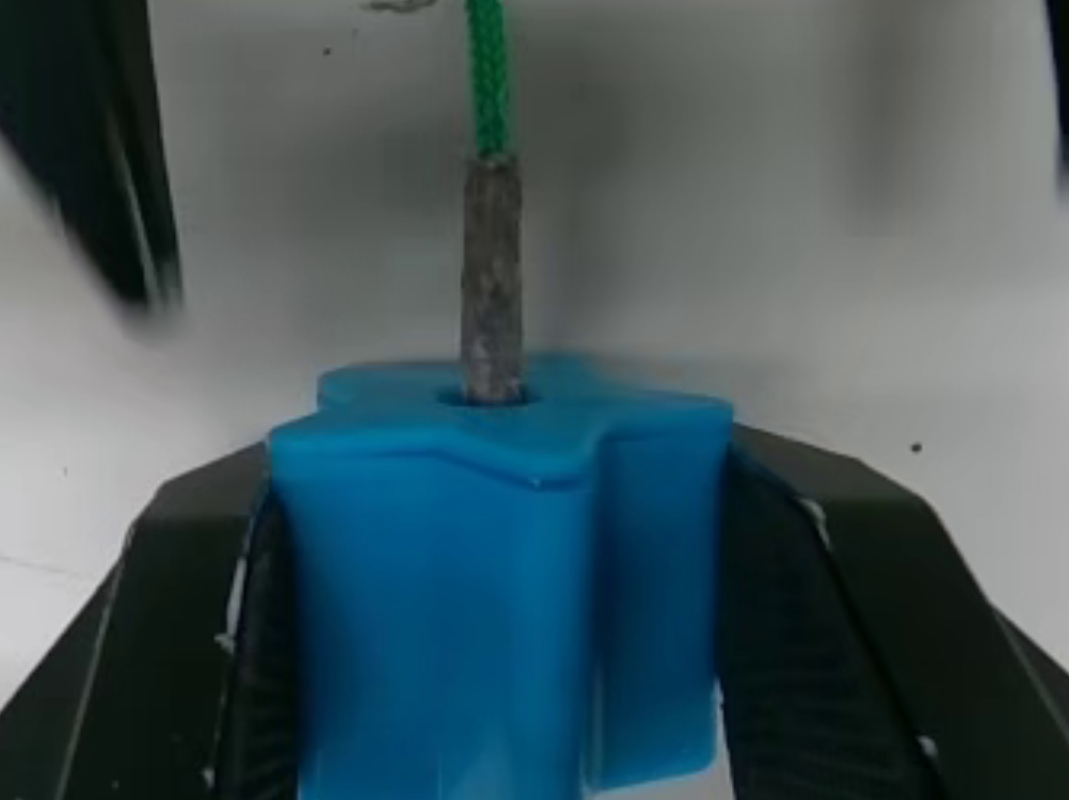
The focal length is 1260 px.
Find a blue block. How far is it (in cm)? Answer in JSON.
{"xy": [507, 564], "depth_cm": 7.8}
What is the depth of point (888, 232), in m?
0.107
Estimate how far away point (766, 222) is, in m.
0.106
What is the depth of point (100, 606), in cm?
7.2
